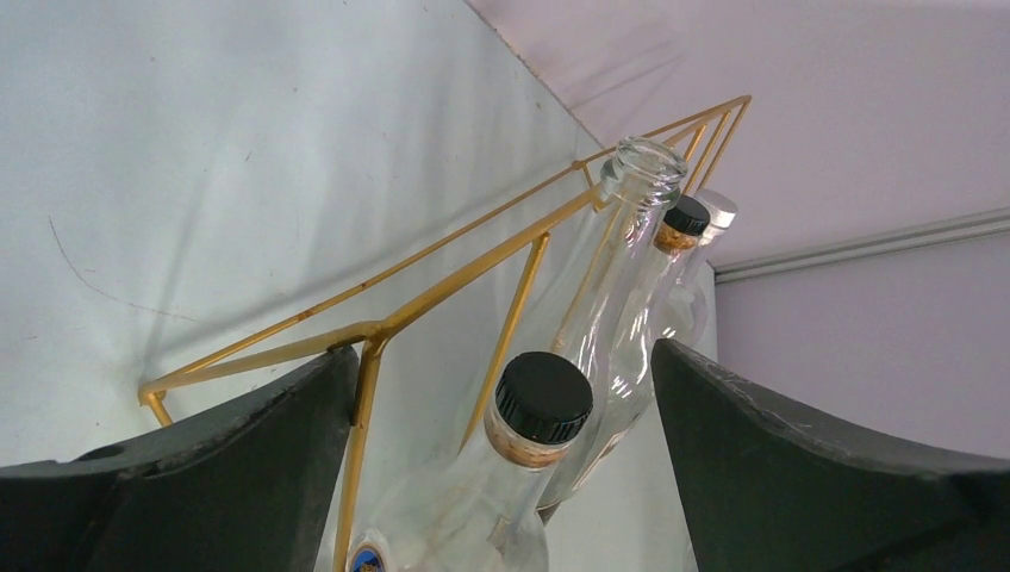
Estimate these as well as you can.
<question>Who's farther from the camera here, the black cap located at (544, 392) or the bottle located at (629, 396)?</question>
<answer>The bottle</answer>
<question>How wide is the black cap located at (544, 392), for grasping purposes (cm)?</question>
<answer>2.7 centimetres</answer>
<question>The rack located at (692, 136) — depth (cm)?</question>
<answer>69.6 centimetres</answer>
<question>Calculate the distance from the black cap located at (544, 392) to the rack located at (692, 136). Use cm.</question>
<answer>64.4 centimetres</answer>
